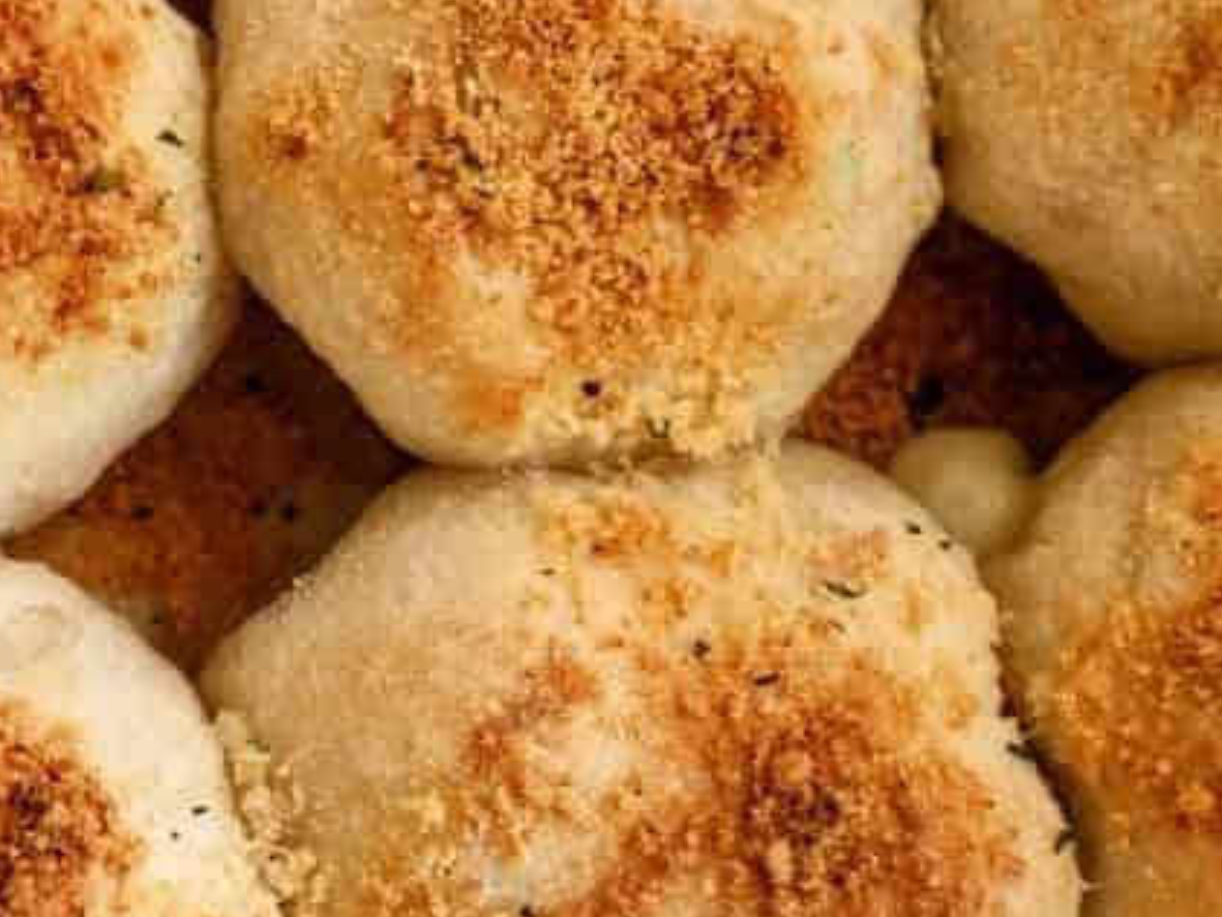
Seen from the camera, the baked dough ball at 642,825 lies at a depth of 466 mm.
